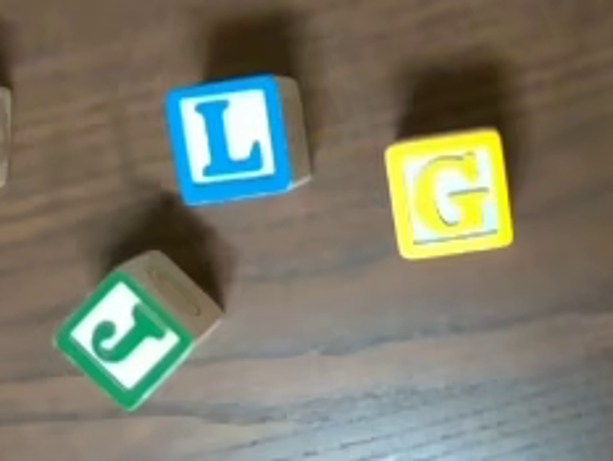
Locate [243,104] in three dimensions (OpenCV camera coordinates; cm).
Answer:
(-1.5, -3.2, 22.5)

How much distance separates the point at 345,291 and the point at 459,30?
0.08m

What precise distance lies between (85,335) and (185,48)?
0.285 ft

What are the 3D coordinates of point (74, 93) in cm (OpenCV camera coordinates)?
(-6.8, -4.0, 26.5)

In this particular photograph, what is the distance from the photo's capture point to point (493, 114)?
0.24 metres

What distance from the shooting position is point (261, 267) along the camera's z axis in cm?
26.2

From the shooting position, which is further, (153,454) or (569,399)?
(153,454)

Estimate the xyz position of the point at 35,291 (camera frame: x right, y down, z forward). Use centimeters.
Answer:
(-8.3, 1.9, 27.6)

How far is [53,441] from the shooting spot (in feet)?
0.93

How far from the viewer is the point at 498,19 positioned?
0.24 meters

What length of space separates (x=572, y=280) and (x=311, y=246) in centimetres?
7.8

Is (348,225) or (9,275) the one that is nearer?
(348,225)

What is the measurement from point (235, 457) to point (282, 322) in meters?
0.05

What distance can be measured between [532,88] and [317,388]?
0.11 meters

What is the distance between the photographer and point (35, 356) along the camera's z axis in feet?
0.92

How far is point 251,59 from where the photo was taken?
0.25 metres

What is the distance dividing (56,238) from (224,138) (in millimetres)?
76

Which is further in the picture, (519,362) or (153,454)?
(153,454)

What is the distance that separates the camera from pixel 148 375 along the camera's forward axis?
9.46 inches

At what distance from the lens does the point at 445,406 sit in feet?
0.84

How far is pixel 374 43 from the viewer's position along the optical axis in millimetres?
246
